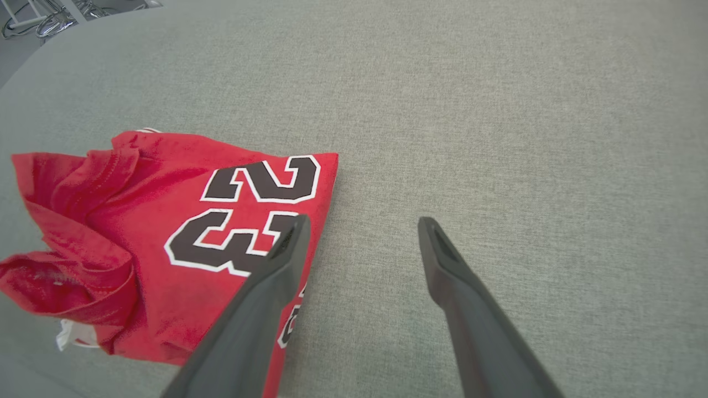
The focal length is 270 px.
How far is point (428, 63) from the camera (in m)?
0.249
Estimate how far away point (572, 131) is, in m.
0.201
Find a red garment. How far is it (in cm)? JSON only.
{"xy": [161, 220], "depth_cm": 17.9}
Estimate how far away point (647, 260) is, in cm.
16.2
